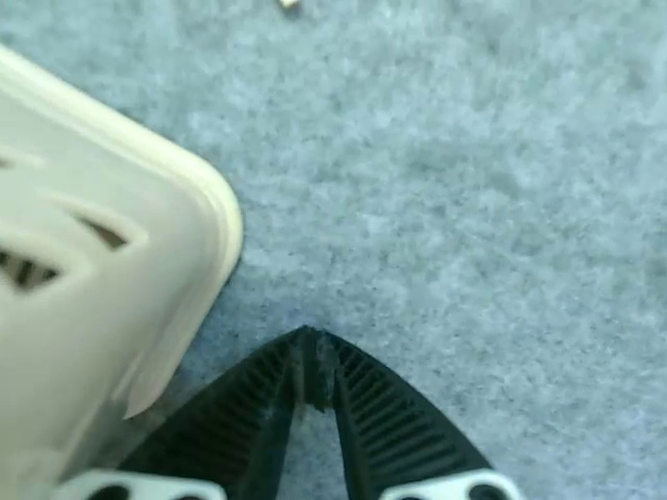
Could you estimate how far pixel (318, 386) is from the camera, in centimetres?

12.0 centimetres

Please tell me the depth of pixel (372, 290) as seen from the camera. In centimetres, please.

14.0 centimetres

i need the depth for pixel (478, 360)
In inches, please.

5.7 inches

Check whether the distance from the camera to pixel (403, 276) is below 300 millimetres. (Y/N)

Y

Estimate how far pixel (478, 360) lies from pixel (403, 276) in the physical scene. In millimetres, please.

36 millimetres

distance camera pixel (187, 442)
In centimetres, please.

8.5 centimetres

